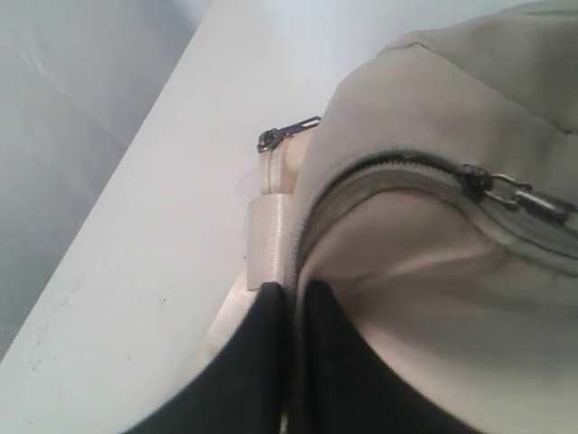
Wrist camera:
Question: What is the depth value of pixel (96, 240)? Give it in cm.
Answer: The distance from the camera to pixel (96, 240) is 44.0 cm.

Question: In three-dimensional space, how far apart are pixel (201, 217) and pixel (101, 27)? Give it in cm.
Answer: The actual distance between pixel (201, 217) and pixel (101, 27) is close to 26.0 cm.

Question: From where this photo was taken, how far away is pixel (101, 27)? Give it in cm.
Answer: The camera sees pixel (101, 27) at a depth of 49.8 cm.

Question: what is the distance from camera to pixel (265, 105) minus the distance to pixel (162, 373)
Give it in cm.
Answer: Relative to pixel (162, 373), pixel (265, 105) is further back by 12.0 cm.

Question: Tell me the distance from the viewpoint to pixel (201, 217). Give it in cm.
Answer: From the viewpoint of this photo, pixel (201, 217) is 40.4 cm away.

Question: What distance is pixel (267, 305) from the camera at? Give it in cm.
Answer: The picture puts pixel (267, 305) at a depth of 10.0 cm.

